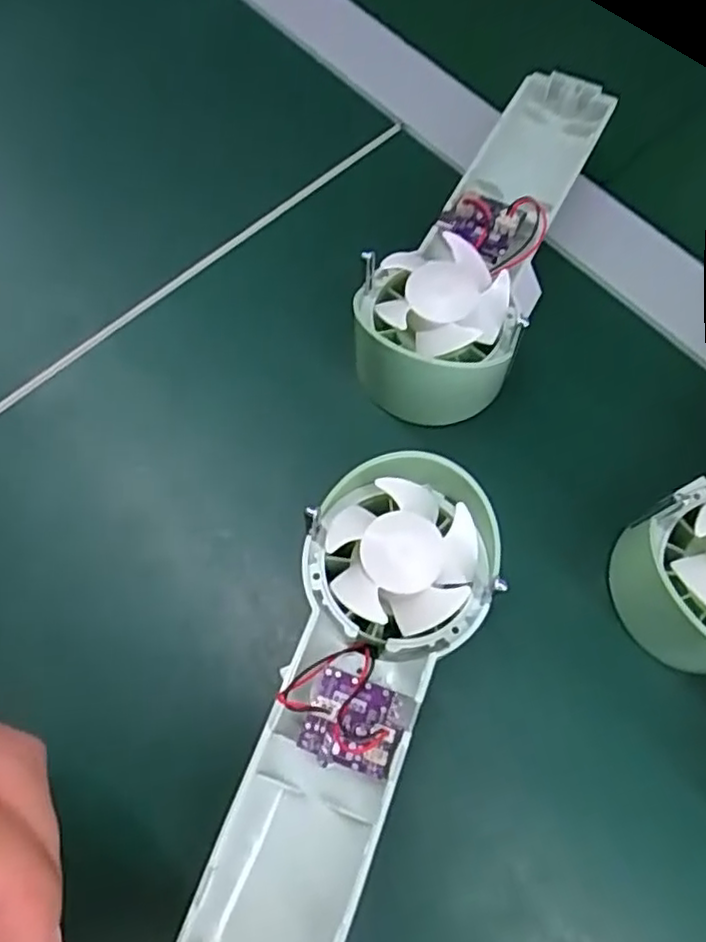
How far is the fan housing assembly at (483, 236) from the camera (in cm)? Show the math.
Endpoints: (536, 71), (398, 418)
Physical size ≈ 15.0 cm
Size in the image = √((536 − 398)² + (418 − 71)²) = 373 px
Focal length ≈ 700 px
Depth = focal length × physical size ÷ size in the image = 700 × 15.0 ÷ 373 = 28.2 cm
